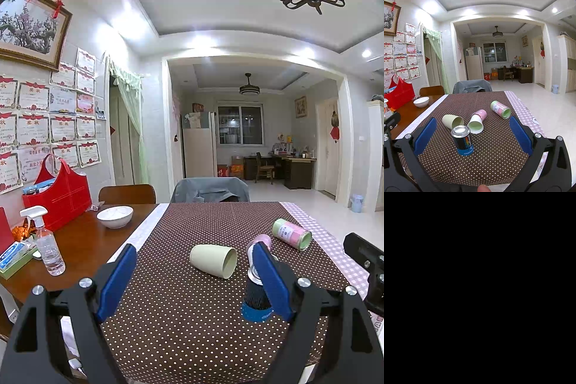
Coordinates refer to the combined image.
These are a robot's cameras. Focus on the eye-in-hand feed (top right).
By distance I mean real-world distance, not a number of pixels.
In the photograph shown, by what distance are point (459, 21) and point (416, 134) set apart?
3.038 metres

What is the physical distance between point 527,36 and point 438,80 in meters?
4.299

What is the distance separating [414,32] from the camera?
3.328ft

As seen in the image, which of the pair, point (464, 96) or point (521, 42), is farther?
point (521, 42)

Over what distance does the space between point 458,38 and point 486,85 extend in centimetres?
267.8

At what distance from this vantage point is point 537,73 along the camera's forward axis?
3419 mm

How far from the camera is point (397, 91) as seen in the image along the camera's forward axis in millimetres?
669

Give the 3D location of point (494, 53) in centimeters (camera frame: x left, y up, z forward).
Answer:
(-82.0, 221.1, 439.0)

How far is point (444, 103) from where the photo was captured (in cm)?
76.2

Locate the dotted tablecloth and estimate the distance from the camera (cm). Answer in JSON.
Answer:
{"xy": [487, 162], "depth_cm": 24.3}

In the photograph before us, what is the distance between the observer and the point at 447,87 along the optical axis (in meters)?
2.499

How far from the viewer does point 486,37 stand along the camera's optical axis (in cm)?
409.8

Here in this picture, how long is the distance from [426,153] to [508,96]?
0.711m

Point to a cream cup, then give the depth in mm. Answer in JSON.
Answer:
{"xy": [452, 121], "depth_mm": 387}

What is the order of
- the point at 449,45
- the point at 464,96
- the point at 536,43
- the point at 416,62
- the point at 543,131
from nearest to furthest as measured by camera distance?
the point at 543,131
the point at 464,96
the point at 416,62
the point at 449,45
the point at 536,43

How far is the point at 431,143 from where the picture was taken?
31.3 cm

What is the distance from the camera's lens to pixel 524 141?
7.7cm

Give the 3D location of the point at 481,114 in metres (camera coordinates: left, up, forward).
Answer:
(-0.009, -0.093, 0.458)

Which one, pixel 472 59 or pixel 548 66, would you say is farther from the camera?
pixel 472 59
